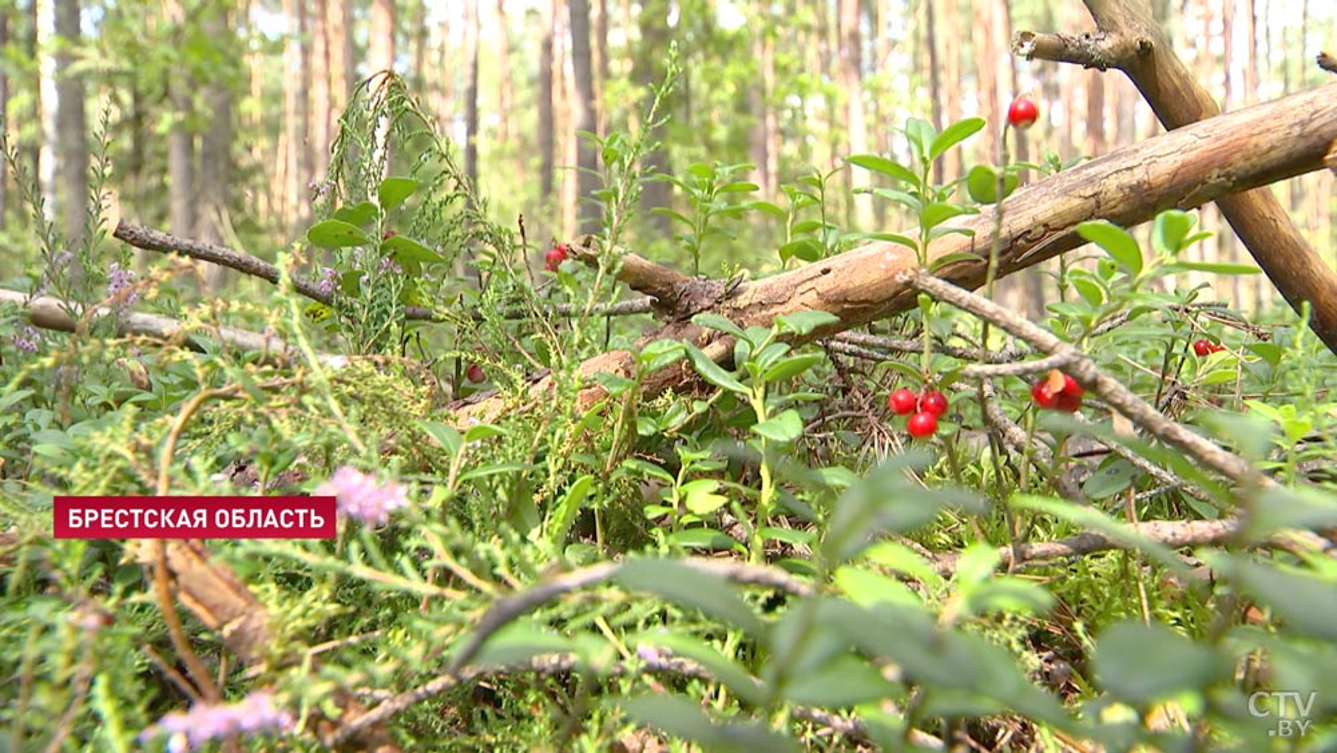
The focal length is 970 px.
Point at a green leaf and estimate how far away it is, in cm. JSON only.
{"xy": [690, 590], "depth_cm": 15.2}
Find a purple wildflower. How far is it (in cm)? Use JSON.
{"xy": [364, 495], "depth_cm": 19.8}
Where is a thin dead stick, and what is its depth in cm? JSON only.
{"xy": [313, 289], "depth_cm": 36.2}
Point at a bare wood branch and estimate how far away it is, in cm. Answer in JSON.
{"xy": [1080, 48], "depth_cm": 37.7}
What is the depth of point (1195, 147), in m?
0.318
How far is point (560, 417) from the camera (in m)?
0.270
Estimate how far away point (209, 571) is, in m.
0.195
